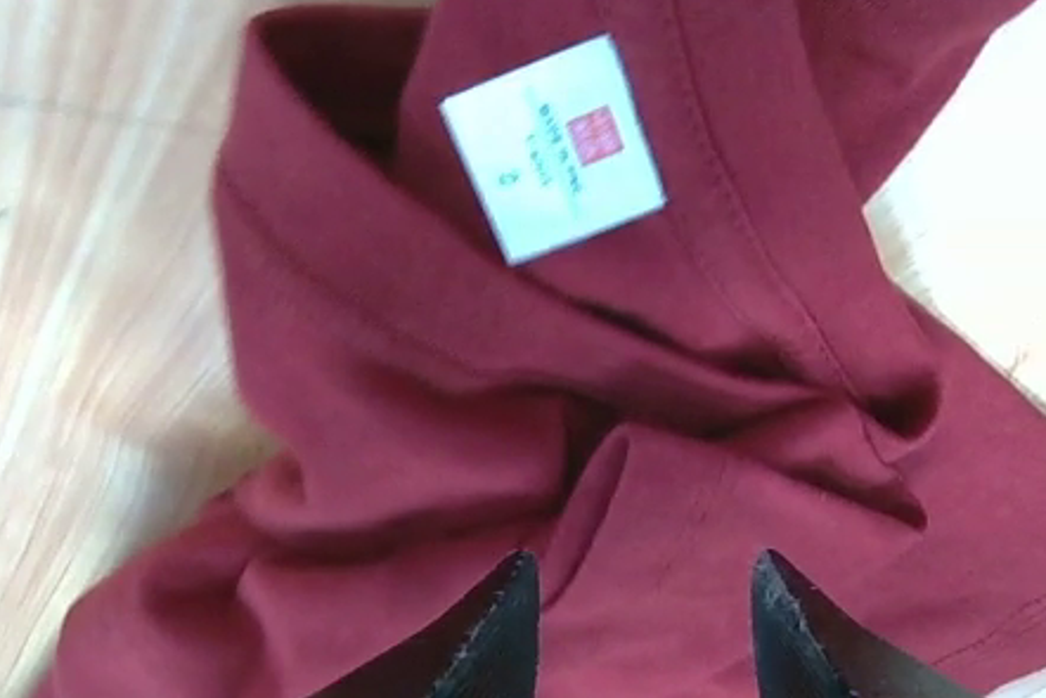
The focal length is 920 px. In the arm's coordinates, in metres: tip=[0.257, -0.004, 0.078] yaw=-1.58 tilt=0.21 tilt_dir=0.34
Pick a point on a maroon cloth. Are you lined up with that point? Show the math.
Maroon cloth: at (701, 386)
Going straight down, the gripper lands at: (654, 505)
Gap right in the picture ≈ 0.007 m
Gap up in the picture ≈ 0.013 m
Picture right, in the arm's axes = (cos(yaw), sin(yaw)) = (cos(-1.58), sin(-1.58)) = (-0.009, -1.000)
Picture up, in the arm's axes = (-sin(yaw), cos(yaw)) = (1.000, -0.009)
Move = gap right × picture right + gap up × picture up = 0.007 × (-0.009, -1.000) + 0.013 × (1.000, -0.009) = (0.013, -0.007) m
New position = tip + move = (0.257, -0.004) + (0.013, -0.007) = (0.270, -0.011) m
Length of the move = √(0.013² + (-0.007)²) = 0.015 m
Lined up (within 0.02 m)? 0.015 < 0.02, so yes
